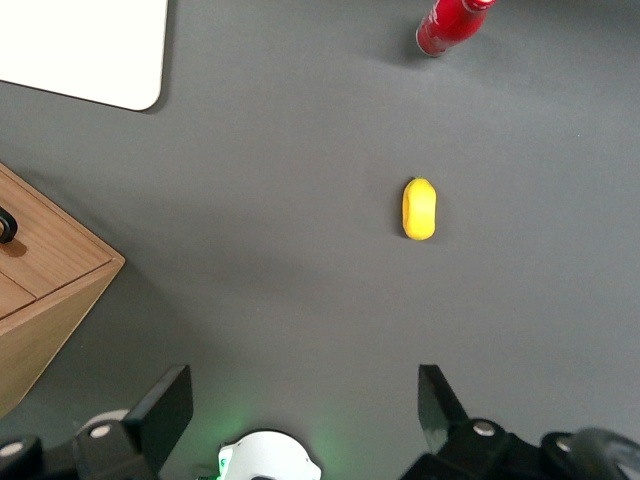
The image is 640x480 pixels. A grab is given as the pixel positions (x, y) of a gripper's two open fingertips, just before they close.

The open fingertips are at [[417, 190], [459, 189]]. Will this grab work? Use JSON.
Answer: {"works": false, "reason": "finger_hits_object"}

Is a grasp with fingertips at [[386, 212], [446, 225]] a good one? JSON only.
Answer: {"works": true}

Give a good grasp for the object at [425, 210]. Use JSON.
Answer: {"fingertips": [[395, 208], [437, 207]]}

